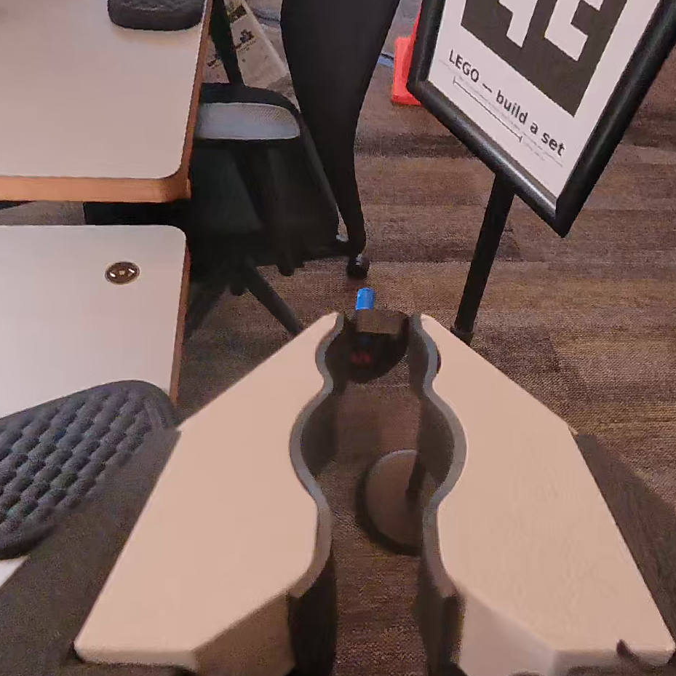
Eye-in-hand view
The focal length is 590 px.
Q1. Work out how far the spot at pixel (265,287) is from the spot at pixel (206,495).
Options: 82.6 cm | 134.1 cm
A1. 134.1 cm

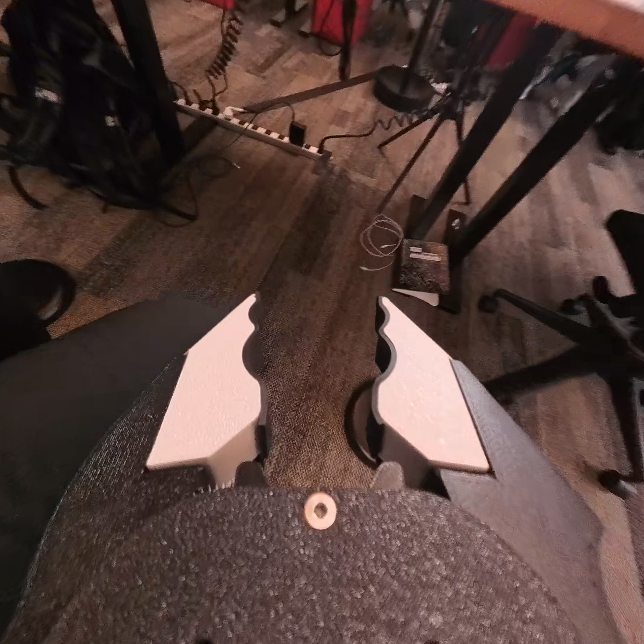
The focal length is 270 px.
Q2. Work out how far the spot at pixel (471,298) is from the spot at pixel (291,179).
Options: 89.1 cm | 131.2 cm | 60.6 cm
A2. 89.1 cm

